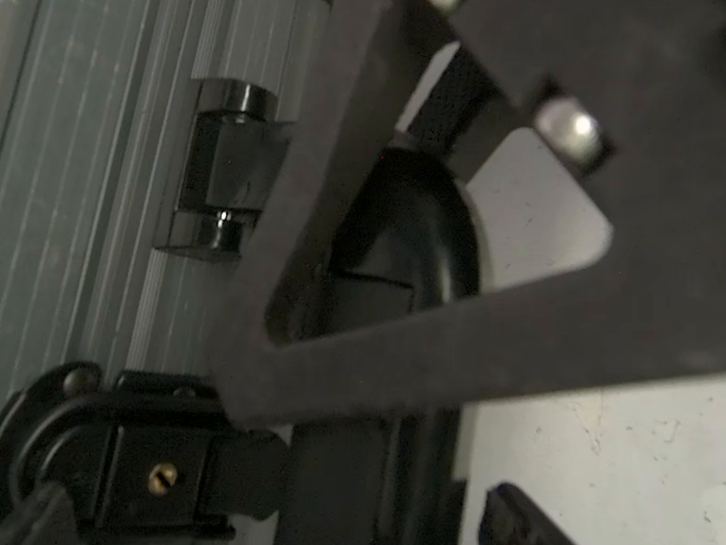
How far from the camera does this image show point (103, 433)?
0.102 m

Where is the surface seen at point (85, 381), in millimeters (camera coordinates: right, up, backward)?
(-56, -21, -105)

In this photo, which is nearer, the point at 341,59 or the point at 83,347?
the point at 341,59

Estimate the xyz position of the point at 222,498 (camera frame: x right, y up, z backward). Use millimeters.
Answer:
(-31, -45, -120)

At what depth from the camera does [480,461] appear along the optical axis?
199 millimetres

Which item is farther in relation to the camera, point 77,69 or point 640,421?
point 640,421

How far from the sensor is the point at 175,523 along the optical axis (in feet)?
0.374

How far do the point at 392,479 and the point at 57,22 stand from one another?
9.9cm

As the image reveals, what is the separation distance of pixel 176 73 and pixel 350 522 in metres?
0.092

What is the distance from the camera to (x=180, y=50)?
115 millimetres

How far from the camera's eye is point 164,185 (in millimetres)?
115

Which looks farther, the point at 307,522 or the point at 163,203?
the point at 163,203

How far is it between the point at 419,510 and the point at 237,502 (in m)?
0.059

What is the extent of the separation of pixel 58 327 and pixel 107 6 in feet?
0.208

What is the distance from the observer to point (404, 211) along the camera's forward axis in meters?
0.082

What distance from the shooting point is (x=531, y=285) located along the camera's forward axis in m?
0.057

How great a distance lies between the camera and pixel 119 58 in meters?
0.106
